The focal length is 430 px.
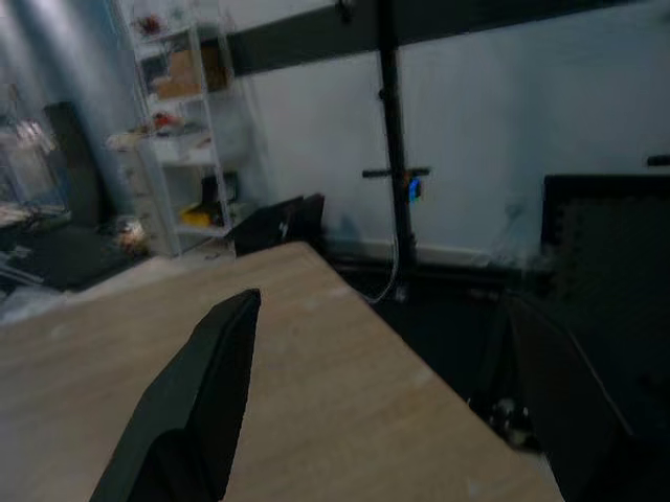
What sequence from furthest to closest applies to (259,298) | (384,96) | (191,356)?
(384,96), (259,298), (191,356)

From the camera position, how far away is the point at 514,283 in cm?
145.2

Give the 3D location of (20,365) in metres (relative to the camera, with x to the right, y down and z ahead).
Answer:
(-0.345, 0.129, 0.463)

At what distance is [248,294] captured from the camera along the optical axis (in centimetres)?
10.4

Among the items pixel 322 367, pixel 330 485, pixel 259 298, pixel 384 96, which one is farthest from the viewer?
pixel 384 96

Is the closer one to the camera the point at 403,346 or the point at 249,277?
the point at 403,346

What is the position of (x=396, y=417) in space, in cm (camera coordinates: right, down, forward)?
(4.2, 12.8, 31.9)

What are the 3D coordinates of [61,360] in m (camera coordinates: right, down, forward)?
(-0.300, 0.123, 0.460)

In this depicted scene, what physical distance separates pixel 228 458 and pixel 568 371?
6.5 centimetres

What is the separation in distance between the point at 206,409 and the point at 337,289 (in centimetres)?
44.9

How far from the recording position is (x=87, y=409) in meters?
0.38

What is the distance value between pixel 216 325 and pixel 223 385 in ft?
0.04

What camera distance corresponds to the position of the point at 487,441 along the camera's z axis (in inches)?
11.24

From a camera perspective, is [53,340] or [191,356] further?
[53,340]

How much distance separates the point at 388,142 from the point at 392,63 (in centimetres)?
24.5

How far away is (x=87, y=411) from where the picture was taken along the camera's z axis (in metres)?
0.38

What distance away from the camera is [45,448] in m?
0.34

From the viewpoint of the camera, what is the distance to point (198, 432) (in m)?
0.07

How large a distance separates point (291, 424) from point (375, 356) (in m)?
0.10

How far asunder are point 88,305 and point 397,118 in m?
1.09

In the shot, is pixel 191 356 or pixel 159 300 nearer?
pixel 191 356

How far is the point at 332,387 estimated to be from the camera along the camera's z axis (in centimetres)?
36.0

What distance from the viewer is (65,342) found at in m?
0.49
